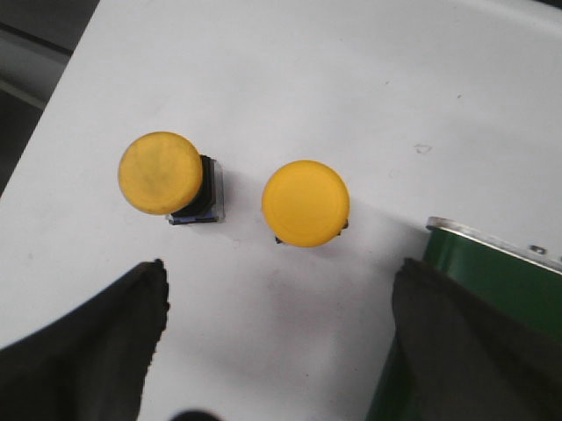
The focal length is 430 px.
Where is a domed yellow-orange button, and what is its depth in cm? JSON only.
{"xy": [305, 199], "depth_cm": 18.6}
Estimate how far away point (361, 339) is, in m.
0.247
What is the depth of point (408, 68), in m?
0.271
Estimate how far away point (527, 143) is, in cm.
25.9
